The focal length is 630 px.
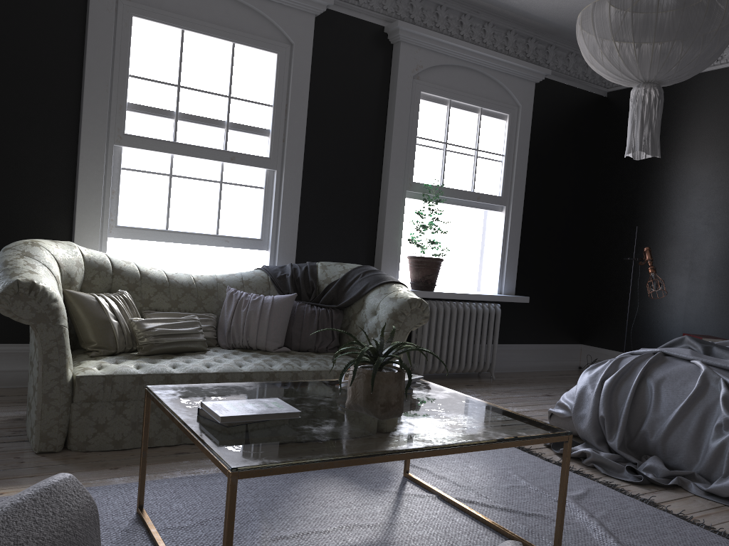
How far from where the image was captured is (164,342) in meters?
4.08

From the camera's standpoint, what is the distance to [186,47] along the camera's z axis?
5.13 metres

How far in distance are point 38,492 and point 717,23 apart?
3.38m

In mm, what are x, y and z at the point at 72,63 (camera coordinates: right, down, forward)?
(-2212, -1682, 4778)

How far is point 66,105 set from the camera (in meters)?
4.78

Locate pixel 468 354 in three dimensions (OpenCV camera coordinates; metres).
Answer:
(1.08, 0.72, 6.61)

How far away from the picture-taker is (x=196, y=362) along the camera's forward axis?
13.0 feet

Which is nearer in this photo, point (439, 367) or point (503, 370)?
point (439, 367)

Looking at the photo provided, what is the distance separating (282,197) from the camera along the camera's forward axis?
5.61 meters

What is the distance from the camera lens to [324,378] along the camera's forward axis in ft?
13.9

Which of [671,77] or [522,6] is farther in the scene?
[522,6]

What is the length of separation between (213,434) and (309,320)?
269 centimetres

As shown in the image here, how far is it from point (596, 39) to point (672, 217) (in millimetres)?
4512

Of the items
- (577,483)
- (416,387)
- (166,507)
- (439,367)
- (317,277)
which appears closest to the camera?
(166,507)

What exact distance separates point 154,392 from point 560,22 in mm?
6107

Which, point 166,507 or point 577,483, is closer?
point 166,507

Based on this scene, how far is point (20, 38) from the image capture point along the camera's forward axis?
181 inches

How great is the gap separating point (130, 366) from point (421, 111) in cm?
399

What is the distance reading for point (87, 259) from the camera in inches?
168

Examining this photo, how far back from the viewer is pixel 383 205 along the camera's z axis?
246 inches

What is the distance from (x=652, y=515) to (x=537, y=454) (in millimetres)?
967

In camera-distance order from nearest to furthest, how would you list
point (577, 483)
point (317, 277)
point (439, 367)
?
point (577, 483) → point (317, 277) → point (439, 367)

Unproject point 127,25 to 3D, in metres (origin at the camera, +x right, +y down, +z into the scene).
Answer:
(-1.83, -2.01, 4.86)
